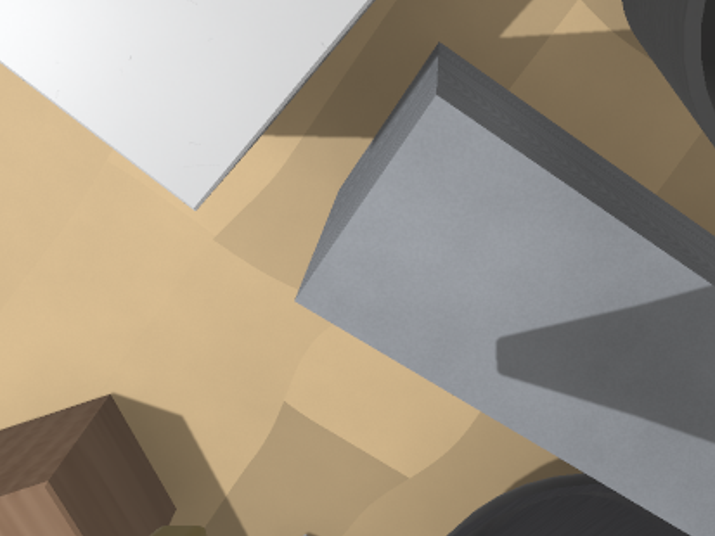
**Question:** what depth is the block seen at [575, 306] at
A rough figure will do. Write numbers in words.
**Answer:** One hundred ninety-one millimetres

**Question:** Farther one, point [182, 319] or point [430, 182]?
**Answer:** Point [182, 319]

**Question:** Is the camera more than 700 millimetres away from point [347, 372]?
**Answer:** No

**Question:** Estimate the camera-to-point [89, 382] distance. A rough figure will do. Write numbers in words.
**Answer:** Three hundred thirteen millimetres

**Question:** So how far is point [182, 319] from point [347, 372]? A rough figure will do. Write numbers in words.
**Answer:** Fifty-nine millimetres

